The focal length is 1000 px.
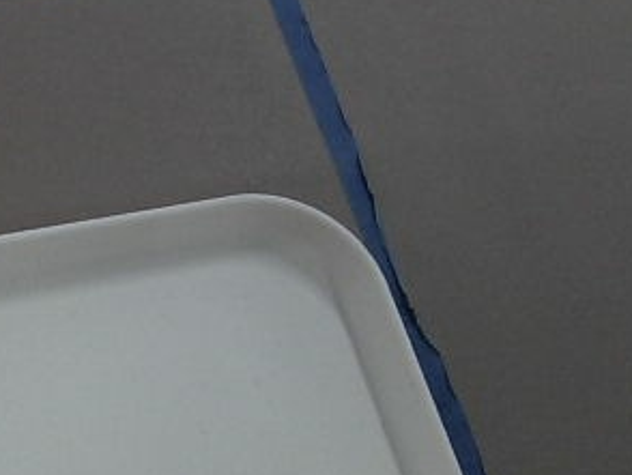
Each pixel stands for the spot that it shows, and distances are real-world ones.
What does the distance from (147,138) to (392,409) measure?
0.343ft

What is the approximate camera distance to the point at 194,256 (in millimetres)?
276

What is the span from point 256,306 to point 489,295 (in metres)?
0.071

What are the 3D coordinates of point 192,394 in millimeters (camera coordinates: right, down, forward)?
(-32, 41, 258)

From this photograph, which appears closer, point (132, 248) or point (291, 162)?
point (132, 248)

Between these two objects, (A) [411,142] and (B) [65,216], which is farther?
(A) [411,142]

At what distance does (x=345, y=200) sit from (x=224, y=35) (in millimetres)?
66

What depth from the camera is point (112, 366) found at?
25.4 cm

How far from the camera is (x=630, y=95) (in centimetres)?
35.6

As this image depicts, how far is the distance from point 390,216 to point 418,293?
0.026 meters

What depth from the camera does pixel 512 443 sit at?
281 mm

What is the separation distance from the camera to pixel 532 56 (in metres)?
0.352

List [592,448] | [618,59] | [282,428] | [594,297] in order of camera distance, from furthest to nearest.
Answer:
1. [618,59]
2. [594,297]
3. [592,448]
4. [282,428]

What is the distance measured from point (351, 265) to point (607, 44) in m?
0.140

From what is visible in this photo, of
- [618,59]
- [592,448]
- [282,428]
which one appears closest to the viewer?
[282,428]

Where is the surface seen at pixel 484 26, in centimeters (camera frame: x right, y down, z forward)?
(5.5, -6.9, 35.2)

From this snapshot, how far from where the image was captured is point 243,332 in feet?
0.887

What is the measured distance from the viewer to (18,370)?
246 mm

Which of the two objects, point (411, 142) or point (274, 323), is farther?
point (411, 142)

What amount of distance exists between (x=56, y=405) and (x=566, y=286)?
15.7cm

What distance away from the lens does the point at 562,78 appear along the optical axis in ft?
1.152

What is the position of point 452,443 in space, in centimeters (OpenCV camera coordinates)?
(3.7, 5.6, 27.6)

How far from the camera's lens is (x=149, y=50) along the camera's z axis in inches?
12.09
